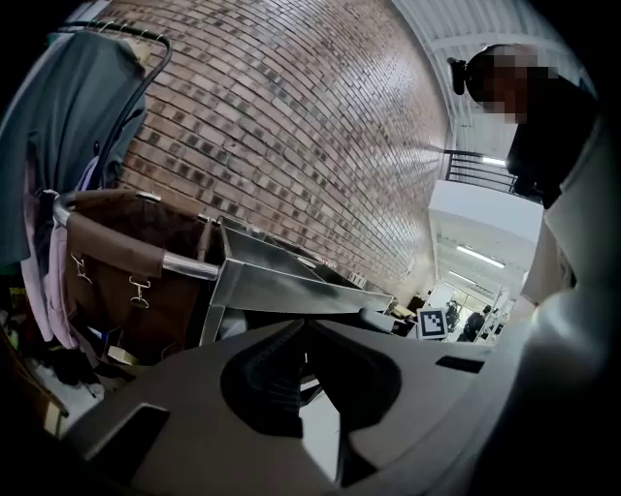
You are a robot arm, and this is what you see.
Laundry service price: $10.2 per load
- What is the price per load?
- The laundry service costs $10.2 per load.
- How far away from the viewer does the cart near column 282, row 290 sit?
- 24.4 cm.
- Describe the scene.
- A fisheye view shows an indoor space with a brick wall and a white ceiling with lights. Clothes hang on a rack at the left beside a brown fabric bin and a metal surface, while a person in dark clothing stands at the upper right. Dark gripper fingers are visible at the bottom centre.
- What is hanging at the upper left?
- Clothes, including a dark grey-green garment, are hanging from a rack there.
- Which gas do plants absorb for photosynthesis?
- Plants absorb carbon dioxide for photosynthesis.
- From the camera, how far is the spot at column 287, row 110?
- 56.3 cm.
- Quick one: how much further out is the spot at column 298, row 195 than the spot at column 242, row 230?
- 23.9 cm.
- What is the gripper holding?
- The gripper does not appear to be holding anything.
